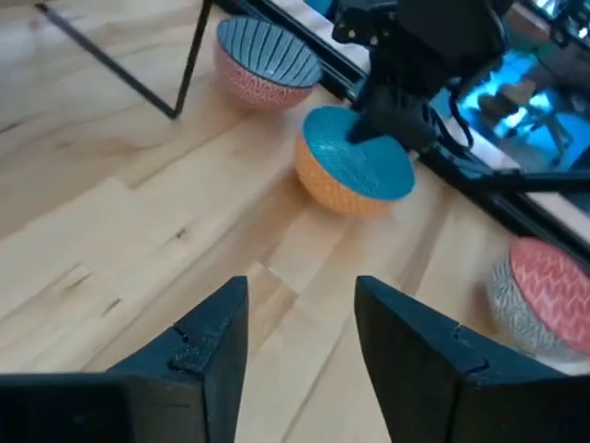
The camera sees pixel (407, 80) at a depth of 35.0 centimetres.
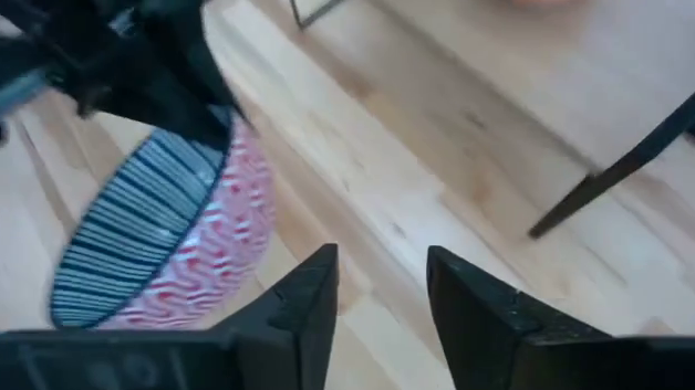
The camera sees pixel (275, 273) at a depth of 37.8 centimetres.
